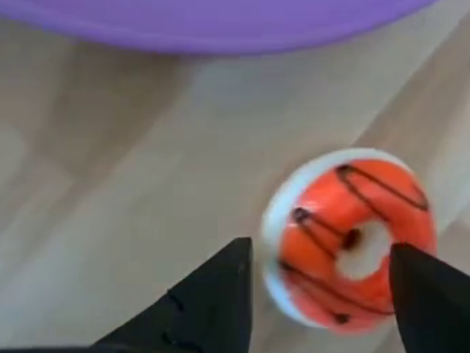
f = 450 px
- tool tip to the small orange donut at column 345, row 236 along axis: 1 cm
